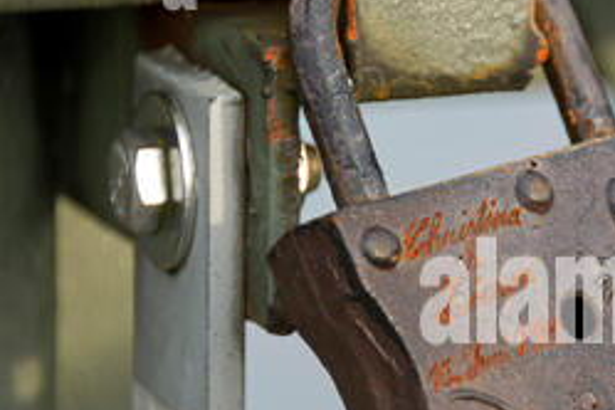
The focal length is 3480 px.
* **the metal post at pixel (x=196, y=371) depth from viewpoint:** 0.661 metres.
